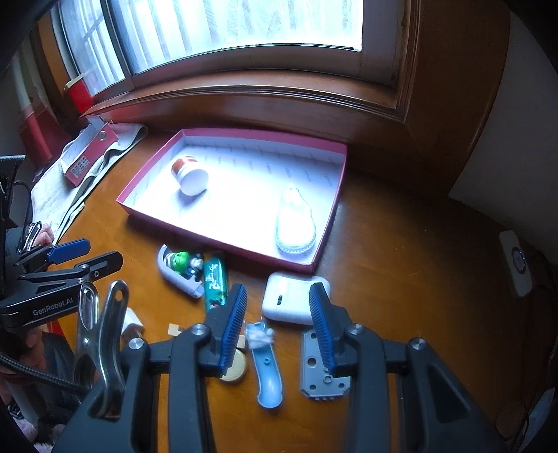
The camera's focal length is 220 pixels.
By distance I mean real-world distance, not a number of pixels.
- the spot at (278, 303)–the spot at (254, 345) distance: 40 millimeters.
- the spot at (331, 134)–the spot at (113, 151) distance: 463 millimeters.
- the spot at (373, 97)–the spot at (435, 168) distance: 111 millimeters.
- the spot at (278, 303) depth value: 164 millimeters.
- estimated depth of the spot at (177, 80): 342 millimeters.
